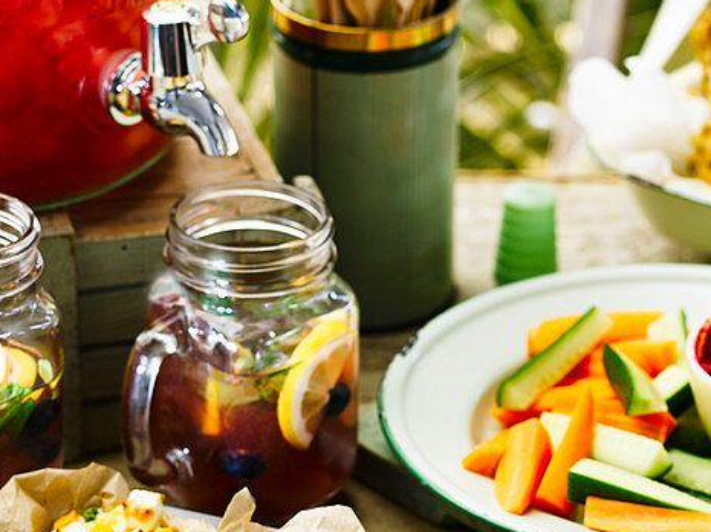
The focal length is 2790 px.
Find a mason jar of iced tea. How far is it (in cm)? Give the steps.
Position in the image: (245, 355)
Edge pixels: (222, 511), (256, 181)
Apparent span = √((256 - 222)² + (511 - 181)²) = 332 px
True span ≈ 14.1 cm
Depth = focal length × true span / apparent span = 2790 × 14.1 / 332 = 118.5 cm
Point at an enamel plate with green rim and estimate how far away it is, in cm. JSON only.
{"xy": [496, 346], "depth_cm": 130.8}
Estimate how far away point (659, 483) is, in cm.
118.9
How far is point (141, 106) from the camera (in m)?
1.24
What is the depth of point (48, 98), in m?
1.23
